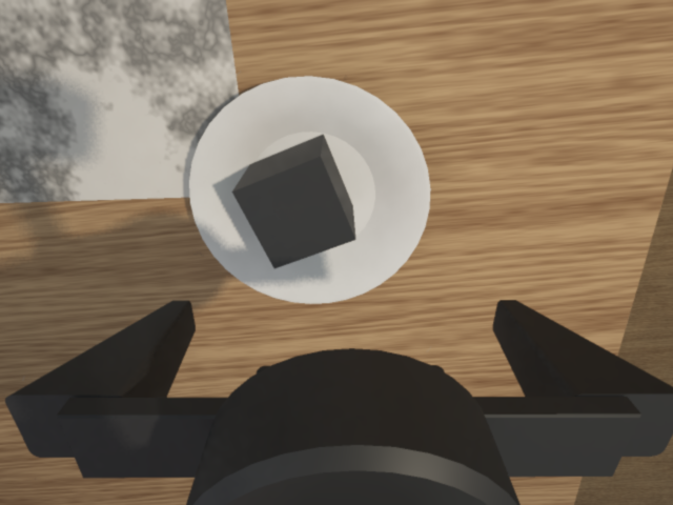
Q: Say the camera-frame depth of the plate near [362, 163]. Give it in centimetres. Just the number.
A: 27.3
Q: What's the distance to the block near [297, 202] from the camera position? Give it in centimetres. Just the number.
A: 22.9
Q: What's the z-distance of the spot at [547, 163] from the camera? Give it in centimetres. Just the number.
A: 27.7
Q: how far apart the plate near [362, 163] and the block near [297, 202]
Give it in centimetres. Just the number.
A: 6.6
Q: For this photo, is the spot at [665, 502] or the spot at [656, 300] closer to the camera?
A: spot at [656, 300]
